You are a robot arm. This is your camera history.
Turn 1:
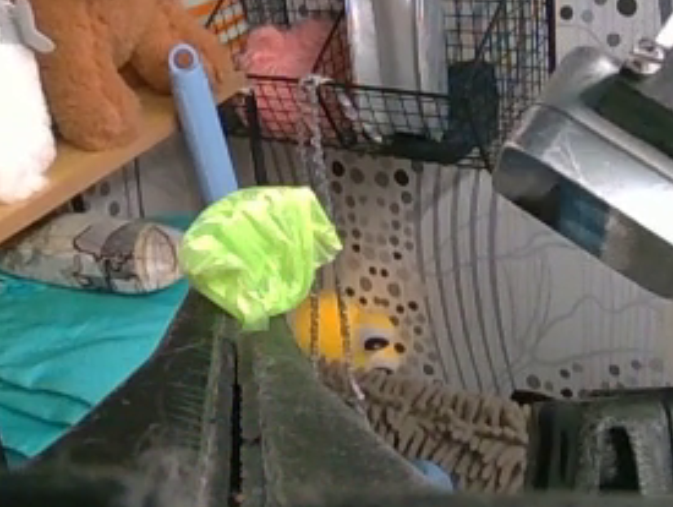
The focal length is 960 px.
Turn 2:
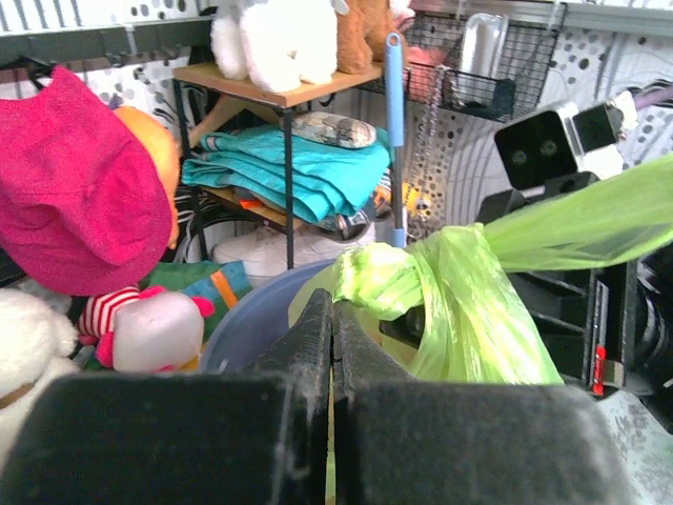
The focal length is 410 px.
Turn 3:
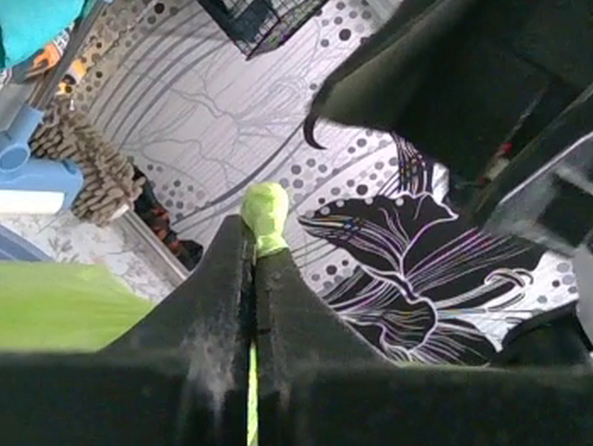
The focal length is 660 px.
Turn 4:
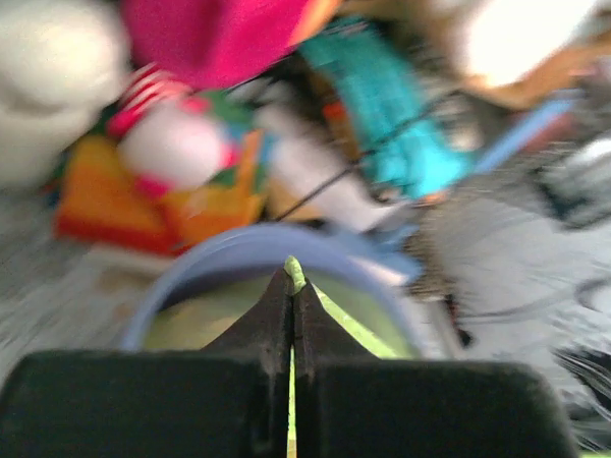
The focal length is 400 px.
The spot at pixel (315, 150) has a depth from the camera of 0.665 m.
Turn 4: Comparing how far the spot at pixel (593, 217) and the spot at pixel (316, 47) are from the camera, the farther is the spot at pixel (593, 217).
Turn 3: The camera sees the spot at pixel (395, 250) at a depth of 0.932 m.
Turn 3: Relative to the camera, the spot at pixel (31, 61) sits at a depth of 0.561 m.
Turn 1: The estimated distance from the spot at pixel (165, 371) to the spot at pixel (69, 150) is 0.490 m.
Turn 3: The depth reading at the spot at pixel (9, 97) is 0.656 m.
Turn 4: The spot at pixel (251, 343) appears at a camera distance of 0.083 m.
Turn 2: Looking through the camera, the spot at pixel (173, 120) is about 0.606 m away.
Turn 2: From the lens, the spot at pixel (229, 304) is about 0.636 m away.
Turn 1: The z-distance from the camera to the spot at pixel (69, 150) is 0.569 m.
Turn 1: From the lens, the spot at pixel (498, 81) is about 0.734 m away.
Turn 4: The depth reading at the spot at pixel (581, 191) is 0.728 m.
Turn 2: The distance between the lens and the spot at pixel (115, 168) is 0.426 m.
